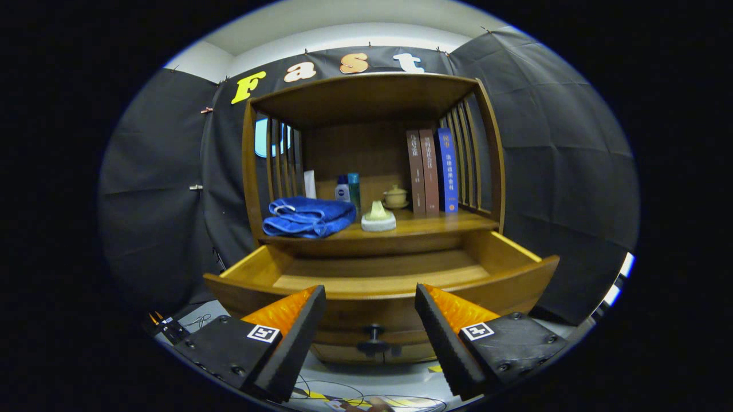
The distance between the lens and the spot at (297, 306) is ten centimetres.
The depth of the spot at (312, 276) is forty-one centimetres.
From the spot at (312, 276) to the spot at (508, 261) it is forty-two centimetres.
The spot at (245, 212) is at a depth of one hundred four centimetres.
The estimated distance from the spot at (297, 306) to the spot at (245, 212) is one hundred twenty-three centimetres.
